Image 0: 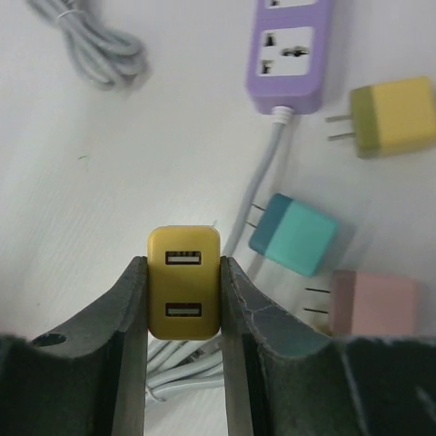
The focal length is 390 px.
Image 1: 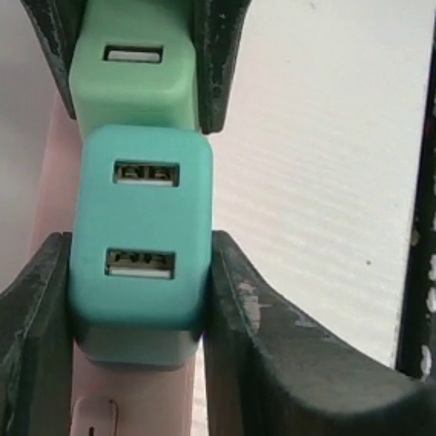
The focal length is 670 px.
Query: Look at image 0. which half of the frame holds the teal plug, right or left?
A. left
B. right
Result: B
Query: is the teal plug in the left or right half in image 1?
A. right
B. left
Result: B
